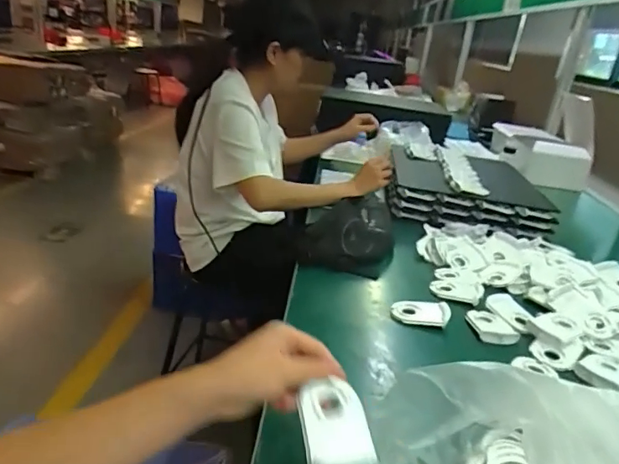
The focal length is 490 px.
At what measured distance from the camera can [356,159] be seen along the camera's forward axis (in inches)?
69.25

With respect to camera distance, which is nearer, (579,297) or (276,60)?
(579,297)

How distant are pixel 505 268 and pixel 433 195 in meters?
0.304

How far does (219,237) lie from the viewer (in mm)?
1339

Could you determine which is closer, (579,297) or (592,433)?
(592,433)

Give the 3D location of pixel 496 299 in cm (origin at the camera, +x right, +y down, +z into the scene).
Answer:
(31.3, 11.3, 82.2)

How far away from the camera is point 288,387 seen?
44.1 cm

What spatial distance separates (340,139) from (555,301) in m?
0.982

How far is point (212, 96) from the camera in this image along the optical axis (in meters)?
1.228

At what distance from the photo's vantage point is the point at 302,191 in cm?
114.1

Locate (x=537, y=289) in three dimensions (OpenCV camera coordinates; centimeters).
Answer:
(40.1, 10.2, 86.8)

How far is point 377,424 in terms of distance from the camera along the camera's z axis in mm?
474

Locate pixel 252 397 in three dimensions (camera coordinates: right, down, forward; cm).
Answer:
(-5.0, 14.5, 43.0)

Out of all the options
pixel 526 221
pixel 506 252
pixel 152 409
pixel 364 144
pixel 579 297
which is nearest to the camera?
pixel 152 409

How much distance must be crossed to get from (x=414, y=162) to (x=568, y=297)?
0.736 meters

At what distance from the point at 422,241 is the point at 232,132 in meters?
0.546

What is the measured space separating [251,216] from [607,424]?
101.0cm

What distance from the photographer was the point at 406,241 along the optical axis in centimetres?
107.0

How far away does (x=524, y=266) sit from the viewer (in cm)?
93.2

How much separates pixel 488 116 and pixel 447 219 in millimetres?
1700

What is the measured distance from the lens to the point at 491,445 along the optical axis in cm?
49.6

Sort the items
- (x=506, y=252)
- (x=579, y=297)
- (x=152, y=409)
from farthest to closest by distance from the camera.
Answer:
(x=506, y=252)
(x=579, y=297)
(x=152, y=409)

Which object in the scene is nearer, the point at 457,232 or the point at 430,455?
the point at 430,455
